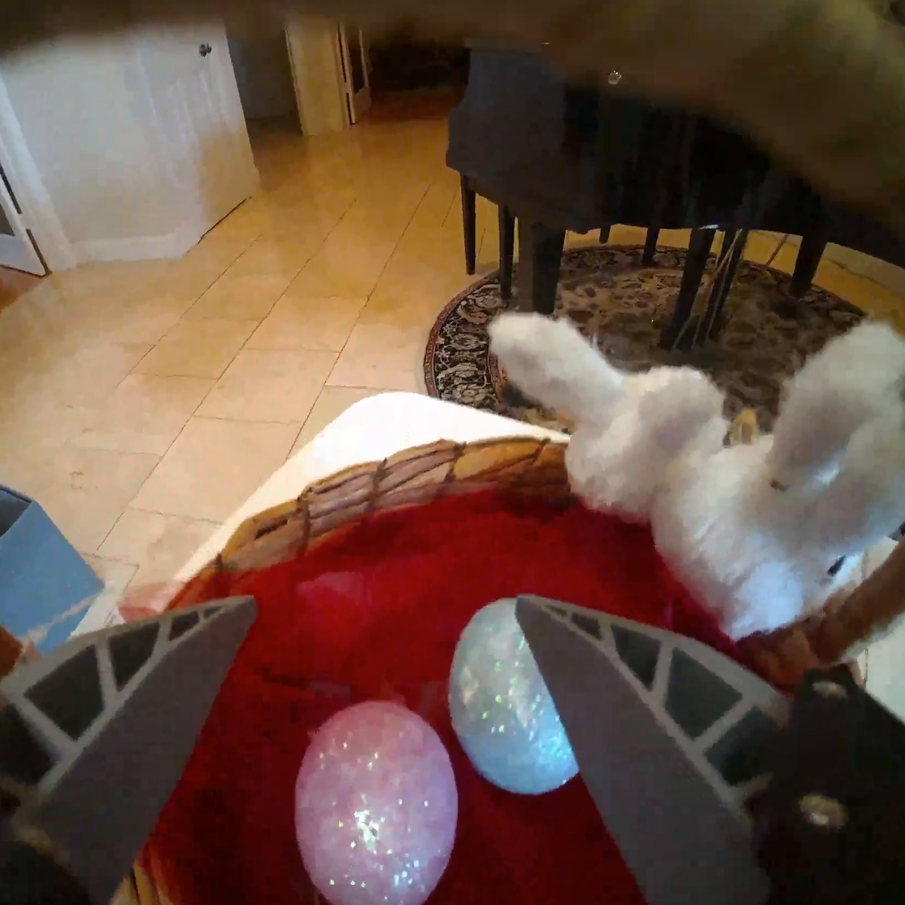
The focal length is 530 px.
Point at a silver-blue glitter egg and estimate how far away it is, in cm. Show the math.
Position in the image: (505, 702)
Edges: (468, 624), (534, 794)
Span in pixels = √((534 − 468)² + (794 − 624)²) = 182 px
Real span ≈ 4.7 cm
Distance = focal length × real span ÷ span in pixels = 530 × 4.7 ÷ 182 = 13.7 cm
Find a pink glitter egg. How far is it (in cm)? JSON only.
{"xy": [376, 807], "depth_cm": 11.1}
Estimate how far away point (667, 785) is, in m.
0.065
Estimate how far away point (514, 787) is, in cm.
13.0
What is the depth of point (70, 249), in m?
2.809
